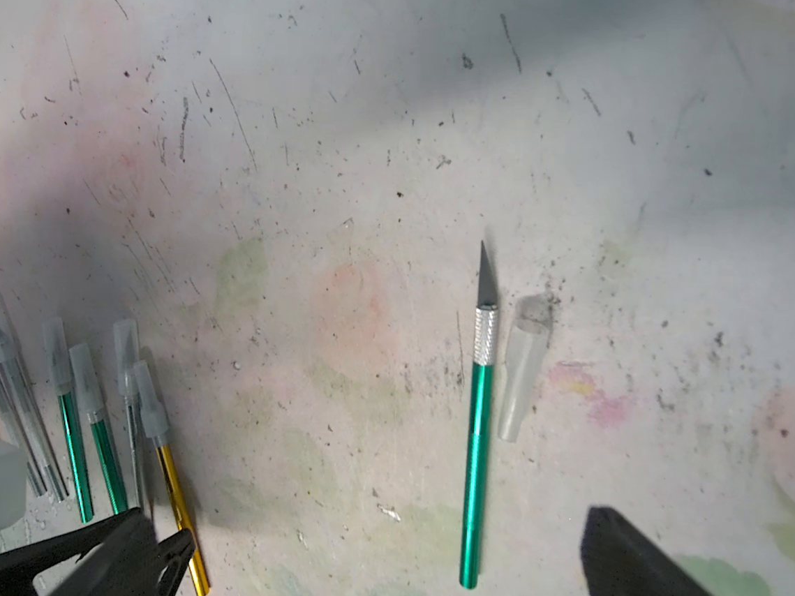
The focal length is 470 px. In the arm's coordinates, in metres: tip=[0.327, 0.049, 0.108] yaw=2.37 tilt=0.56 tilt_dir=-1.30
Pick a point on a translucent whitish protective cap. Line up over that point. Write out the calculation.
Translucent whitish protective cap: pixel (528, 340)
Where the gripper would land: (483, 364)
Offset right in the picture ≈ 0.014 m
Offset up in the picture ≈ 0.011 m
Picture right, in the arm's axes = (cos(yaw), sin(yaw)) = (cos(2.37), sin(2.37)) = (-0.717, 0.697)
Picture up, in the arm's axes = (-sin(yaw), cos(yaw)) = (-0.697, -0.717)
Move = offset right · picture right + offset up · picture up = 0.014 · (-0.717, 0.697) + 0.011 · (-0.697, -0.717) = (-0.018, 0.002) m
Goal = tip + move = (0.327, 0.049) + (-0.018, 0.002) = (0.309, 0.051) m
Distance to move = √((-0.018)² + 0.002²) = 0.018 m
Lined up already (within 0.02 m)? 0.018 < 0.02, so yes
